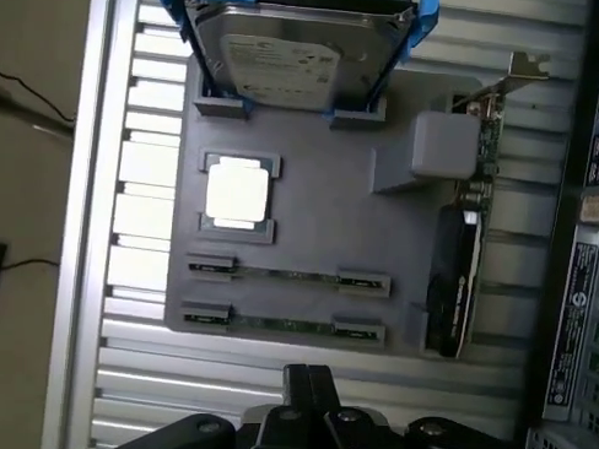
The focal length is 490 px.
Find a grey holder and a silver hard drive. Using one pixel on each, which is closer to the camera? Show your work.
Grey holder: at (307, 231), depth ≈ 35.4 cm
Silver hard drive: at (282, 53), depth ≈ 24.6 cm
Comparison: 24.6 < 35.4
Closer: silver hard drive
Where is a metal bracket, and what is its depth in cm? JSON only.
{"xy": [523, 66], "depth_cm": 23.1}
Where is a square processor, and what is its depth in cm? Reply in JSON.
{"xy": [239, 194], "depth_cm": 34.1}
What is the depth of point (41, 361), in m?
1.229
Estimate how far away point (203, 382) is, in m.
0.369
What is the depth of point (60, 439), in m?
0.372
